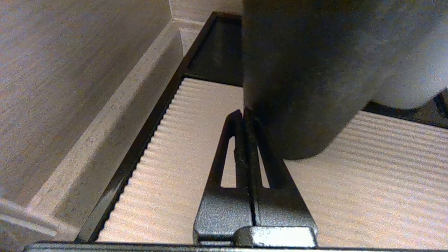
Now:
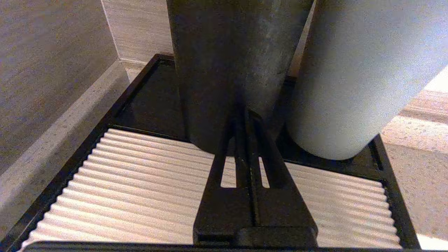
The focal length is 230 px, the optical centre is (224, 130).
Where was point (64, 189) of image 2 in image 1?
[158, 126]
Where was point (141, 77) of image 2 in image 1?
[204, 33]
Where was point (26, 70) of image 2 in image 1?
[109, 23]
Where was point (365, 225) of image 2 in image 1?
[435, 164]
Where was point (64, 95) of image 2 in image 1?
[133, 51]
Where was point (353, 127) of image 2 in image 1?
[431, 71]
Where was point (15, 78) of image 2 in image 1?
[103, 30]
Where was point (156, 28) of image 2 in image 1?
out of view
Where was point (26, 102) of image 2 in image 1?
[109, 54]
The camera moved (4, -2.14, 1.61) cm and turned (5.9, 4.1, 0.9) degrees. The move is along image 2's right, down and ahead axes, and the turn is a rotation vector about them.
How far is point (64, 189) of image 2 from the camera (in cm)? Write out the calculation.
In image 1: (158, 126)
Lens distortion: small
With the camera's turn undone = (158, 126) rotated by (-5.9, -4.1, -0.9) degrees = (140, 151)
Disparity in x = 140 − 64 = 76 px
Pixels from centre = 140 − 224 = -84 px
Depth = (focal length × move right − pixels from centre × move ahead) / disparity = (230 × 4 − (-84) × 1.61) / 76 = (920 − (-135.24)) / 76 = 1055.24 / 76 = 13.9 cm
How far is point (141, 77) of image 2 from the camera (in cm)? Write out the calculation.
In image 1: (204, 33)
Lens distortion: small
With the camera's turn undone = (204, 33) rotated by (-5.9, -4.1, -0.9) degrees = (187, 60)
Disparity in x = 187 − 141 = 46 px
Pixels from centre = 187 − 224 = -37 px
Depth = (focal length × move right − pixels from centre × move ahead) / disparity = (230 × 4 − (-37) × 1.61) / 46 = (920 − (-59.57)) / 46 = 979.57 / 46 = 21.3 cm
